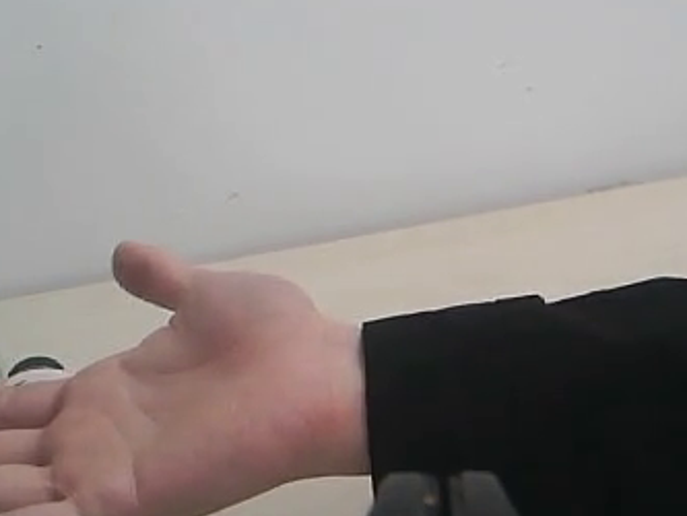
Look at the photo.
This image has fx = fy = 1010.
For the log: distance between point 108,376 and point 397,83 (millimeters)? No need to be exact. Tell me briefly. 359 millimeters or so.
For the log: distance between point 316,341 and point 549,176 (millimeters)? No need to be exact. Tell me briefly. 411 millimeters or so.
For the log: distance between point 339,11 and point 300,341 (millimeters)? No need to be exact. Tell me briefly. 352 millimeters or so.
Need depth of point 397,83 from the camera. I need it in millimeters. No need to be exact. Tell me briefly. The depth is 646 millimeters.
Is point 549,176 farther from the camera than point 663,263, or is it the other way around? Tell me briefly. That would be point 549,176.
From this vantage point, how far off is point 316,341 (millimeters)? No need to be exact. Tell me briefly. 313 millimeters or so.
